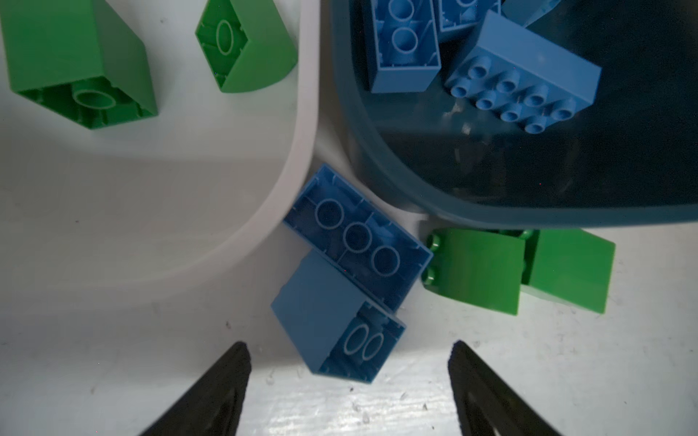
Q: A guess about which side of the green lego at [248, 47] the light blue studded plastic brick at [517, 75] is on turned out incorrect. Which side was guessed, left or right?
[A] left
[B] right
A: [A] left
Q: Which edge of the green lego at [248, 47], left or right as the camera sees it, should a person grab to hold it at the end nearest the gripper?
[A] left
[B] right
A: [B] right
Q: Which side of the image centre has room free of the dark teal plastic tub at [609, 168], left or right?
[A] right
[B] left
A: [B] left
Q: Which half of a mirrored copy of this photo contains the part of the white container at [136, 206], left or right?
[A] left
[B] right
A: [B] right
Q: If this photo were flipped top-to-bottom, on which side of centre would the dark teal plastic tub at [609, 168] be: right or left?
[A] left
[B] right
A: [B] right
